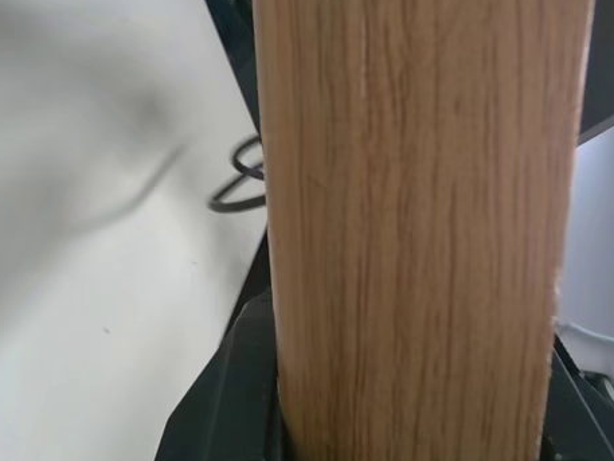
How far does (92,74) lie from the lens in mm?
338

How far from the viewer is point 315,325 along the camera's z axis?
0.190 ft

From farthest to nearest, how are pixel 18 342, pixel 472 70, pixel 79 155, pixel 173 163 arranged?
pixel 173 163, pixel 79 155, pixel 18 342, pixel 472 70

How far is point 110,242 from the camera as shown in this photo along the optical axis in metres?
0.30

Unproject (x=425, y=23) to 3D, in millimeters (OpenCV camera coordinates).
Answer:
(12, -22, 56)

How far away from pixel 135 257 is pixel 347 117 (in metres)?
0.28

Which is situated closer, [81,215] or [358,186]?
[358,186]

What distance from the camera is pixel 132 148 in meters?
0.35

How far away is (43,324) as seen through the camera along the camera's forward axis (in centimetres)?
23.5

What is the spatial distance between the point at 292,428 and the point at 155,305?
277 millimetres

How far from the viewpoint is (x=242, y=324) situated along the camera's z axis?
7.7 centimetres

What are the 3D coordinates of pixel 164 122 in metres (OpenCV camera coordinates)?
(-0.108, -0.082, 0.411)

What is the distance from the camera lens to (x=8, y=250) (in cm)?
23.0

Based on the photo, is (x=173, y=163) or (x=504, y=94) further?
(x=173, y=163)

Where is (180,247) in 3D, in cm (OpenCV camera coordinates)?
(-8.8, 1.3, 37.5)

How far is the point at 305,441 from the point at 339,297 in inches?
0.69

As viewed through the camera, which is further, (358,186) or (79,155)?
(79,155)

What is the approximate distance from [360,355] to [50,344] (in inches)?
8.55

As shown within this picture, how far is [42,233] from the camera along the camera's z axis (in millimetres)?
253

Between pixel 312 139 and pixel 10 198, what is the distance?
8.91 inches

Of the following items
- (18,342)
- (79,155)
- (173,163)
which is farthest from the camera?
(173,163)

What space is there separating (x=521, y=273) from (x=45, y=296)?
234mm

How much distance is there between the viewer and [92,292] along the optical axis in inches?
10.72
